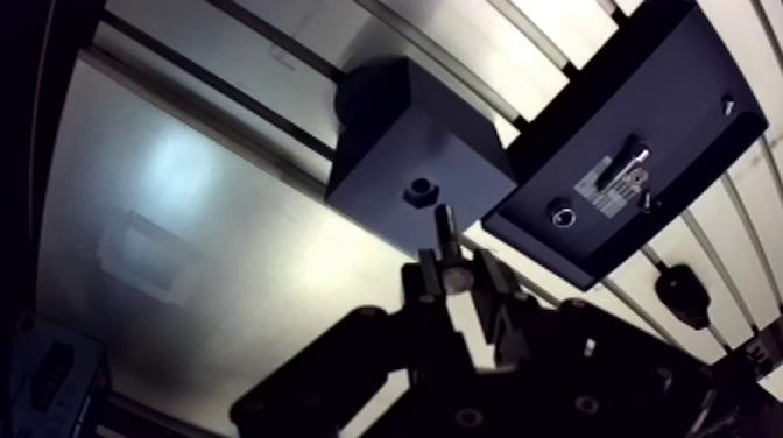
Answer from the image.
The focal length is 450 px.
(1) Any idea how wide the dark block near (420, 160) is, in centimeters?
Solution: About 11.0 centimeters
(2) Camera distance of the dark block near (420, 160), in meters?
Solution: About 0.222 meters
